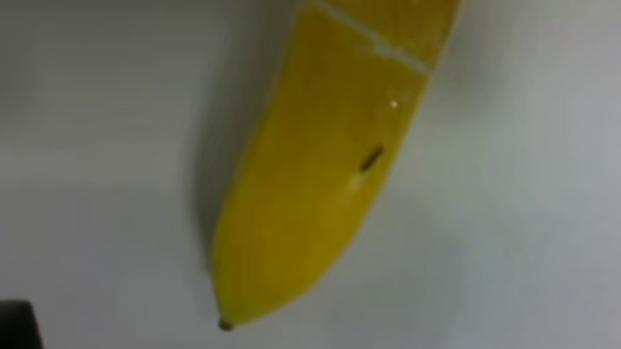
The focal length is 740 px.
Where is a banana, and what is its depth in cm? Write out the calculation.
Pixel: (350, 136)
Edges: (278, 74), (413, 117)
Apparent span = √((413 - 278)² + (117 - 74)²) = 142 px
Actual span ≈ 3.1 cm
Depth = focal length × actual span / apparent span = 740 × 3.1 / 142 = 16.2 cm
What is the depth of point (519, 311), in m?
0.21
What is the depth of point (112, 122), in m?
0.18
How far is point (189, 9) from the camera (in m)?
0.17
